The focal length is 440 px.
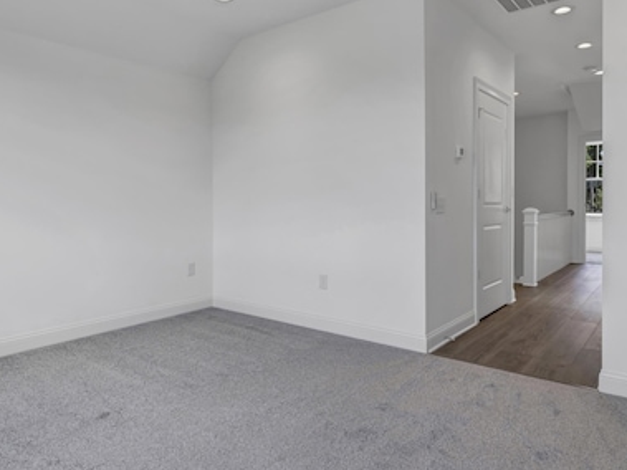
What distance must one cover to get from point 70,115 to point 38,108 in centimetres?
24

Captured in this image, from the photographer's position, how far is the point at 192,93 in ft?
15.1

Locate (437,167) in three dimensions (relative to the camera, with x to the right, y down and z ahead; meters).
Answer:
(0.98, -0.53, 3.39)

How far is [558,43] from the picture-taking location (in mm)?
4429

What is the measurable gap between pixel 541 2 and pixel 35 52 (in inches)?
164

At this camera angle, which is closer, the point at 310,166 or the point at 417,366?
the point at 417,366

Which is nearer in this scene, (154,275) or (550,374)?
(550,374)

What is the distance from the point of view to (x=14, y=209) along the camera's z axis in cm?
345

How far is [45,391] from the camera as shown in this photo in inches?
110

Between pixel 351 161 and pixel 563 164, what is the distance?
20.1ft

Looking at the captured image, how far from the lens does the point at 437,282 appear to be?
345cm

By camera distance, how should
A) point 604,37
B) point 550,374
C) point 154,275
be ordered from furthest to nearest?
point 154,275, point 550,374, point 604,37

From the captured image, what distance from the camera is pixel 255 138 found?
4.35 meters

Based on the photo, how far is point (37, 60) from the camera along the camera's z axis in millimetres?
3503

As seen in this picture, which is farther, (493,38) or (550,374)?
(493,38)

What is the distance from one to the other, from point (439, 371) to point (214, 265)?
277cm

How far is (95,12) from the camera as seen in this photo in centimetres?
345

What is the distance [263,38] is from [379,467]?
3.76 metres

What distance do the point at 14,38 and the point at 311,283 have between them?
3112mm

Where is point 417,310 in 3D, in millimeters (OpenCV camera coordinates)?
(792, 558, 3350)

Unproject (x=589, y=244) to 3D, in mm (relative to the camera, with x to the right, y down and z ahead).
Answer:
(5795, 165, 9113)

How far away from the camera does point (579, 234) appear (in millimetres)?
7948

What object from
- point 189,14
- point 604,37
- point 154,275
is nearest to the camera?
point 604,37
